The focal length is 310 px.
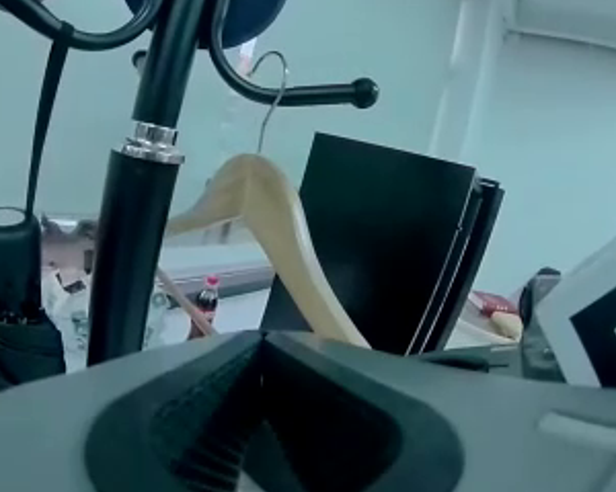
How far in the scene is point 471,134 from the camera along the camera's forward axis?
7.060 feet

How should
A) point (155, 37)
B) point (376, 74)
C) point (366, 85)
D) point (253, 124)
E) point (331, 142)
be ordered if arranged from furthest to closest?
point (376, 74) → point (253, 124) → point (331, 142) → point (366, 85) → point (155, 37)

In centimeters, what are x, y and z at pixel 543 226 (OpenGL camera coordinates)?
(227.8, 10.2, -271.8)

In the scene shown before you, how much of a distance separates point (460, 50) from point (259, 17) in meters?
2.417

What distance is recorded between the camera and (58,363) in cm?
16.6

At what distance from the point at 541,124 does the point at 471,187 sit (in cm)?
300.2

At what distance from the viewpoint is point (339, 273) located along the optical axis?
0.696 meters

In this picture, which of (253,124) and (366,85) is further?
(253,124)

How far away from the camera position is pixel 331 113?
3.524ft

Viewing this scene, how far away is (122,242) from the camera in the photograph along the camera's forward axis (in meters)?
0.187

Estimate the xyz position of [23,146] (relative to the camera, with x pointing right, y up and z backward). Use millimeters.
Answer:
(-521, 162, -408)

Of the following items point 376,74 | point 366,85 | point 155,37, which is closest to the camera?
point 155,37

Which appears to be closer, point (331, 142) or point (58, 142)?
point (58, 142)

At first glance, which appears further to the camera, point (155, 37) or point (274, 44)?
point (274, 44)

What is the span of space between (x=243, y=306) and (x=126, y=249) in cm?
101.1

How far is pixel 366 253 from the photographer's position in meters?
0.657

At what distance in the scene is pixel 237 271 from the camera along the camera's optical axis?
1.252 metres

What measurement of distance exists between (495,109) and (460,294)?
8.819ft

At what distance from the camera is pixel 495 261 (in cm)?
293.5

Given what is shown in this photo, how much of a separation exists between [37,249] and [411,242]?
1.908 ft

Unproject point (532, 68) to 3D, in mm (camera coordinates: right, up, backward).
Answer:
(2299, 1621, -2454)

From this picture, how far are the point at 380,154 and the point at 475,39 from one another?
2093 mm

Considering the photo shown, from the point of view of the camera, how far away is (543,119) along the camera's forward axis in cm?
253.4
